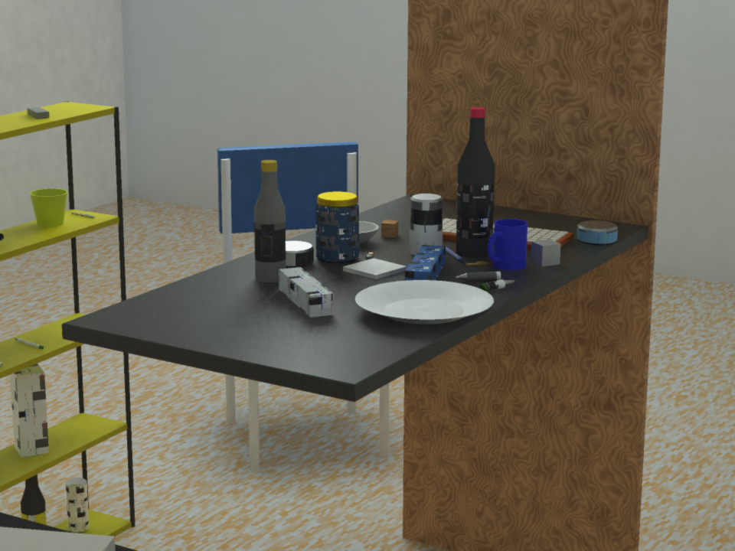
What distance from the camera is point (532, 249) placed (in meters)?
3.176

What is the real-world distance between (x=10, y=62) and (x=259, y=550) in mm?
3642

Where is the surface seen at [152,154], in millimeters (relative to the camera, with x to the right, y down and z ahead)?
(-1044, -586, 7667)

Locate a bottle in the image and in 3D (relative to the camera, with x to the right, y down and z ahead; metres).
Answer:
(269, 226), at (-0.186, -0.093, 3.003)

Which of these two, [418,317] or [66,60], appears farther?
[66,60]

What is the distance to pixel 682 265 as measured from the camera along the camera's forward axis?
6.420 m

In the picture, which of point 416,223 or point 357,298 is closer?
point 357,298

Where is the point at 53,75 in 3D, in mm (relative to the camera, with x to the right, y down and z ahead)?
(-1432, -915, 7205)

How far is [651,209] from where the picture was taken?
11.379ft

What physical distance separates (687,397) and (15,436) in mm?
2238

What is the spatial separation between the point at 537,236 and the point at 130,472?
4.419 feet

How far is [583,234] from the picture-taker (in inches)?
130.83

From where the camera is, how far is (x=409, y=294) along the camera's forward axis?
2.927m

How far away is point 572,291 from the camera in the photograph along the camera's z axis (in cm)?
361.7

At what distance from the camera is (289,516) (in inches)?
163.79

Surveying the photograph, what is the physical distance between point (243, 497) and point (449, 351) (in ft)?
2.668

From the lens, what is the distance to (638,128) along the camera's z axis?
3.440 meters

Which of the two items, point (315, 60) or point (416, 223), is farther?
point (315, 60)
